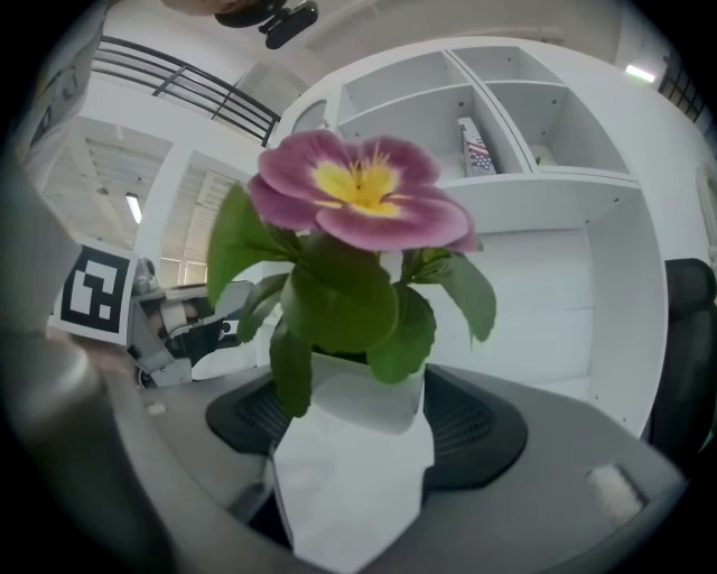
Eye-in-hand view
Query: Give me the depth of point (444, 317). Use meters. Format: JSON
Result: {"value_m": 0.477}
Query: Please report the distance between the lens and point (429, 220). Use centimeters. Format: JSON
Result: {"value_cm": 5.0}
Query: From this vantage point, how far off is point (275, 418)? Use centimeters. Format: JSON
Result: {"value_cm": 6.2}
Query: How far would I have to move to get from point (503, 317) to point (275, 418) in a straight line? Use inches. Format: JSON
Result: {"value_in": 21.5}
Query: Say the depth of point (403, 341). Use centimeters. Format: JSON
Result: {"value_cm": 6.1}
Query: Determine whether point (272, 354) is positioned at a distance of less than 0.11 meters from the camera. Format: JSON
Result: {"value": true}
